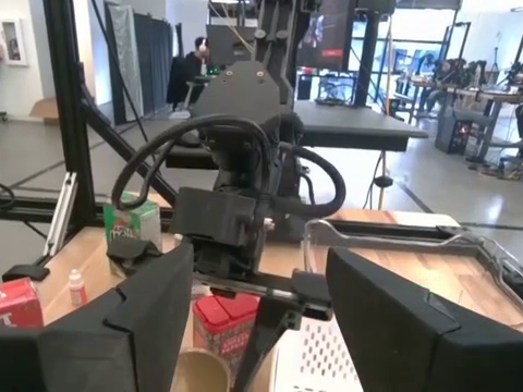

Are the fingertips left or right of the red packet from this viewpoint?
right
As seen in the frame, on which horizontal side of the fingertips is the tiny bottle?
left
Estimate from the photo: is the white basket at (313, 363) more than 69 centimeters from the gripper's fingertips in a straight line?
no
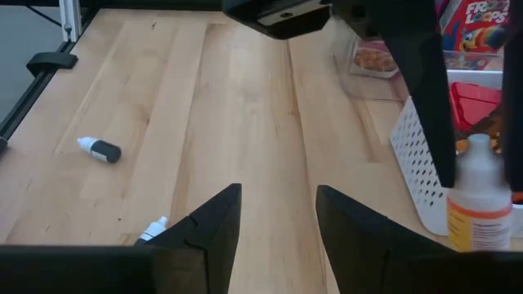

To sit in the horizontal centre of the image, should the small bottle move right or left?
left
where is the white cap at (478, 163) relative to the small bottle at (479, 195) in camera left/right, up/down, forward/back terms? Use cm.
0.3 left; 1.1 up; 0.3 back
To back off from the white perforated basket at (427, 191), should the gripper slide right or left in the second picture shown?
left
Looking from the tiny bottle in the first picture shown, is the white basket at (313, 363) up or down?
down
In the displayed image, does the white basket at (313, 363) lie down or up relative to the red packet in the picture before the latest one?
down
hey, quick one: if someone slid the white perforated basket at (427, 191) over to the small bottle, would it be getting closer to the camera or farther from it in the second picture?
closer
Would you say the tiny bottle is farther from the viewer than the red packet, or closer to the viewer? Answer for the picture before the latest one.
farther
